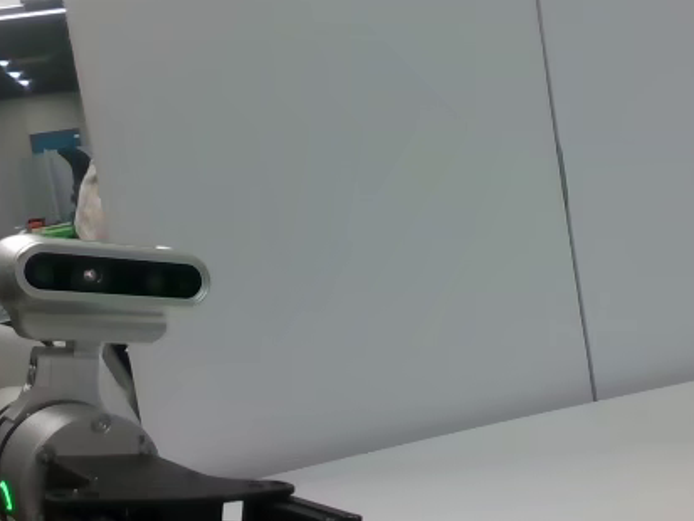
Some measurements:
> What is the true 3D distance from the surface at (661, 165) to the surface at (451, 84)?
That's roughly 0.214 metres.
> is the surface at (236, 51) closer than 2 metres to the camera
Return a boolean.
true
> Find the distance between the surface at (518, 76) and the surface at (326, 123).
approx 0.178 metres
> please estimate depth for the surface at (548, 163)
It's about 0.910 metres away.
> Find the distance between the surface at (518, 76) and the camera.
Its depth is about 0.896 metres.
> What's the range from the camera to the surface at (162, 86)?
0.838 metres or so.
> At what distance from the camera does the surface at (451, 84) appear?
It's roughly 0.885 metres from the lens.
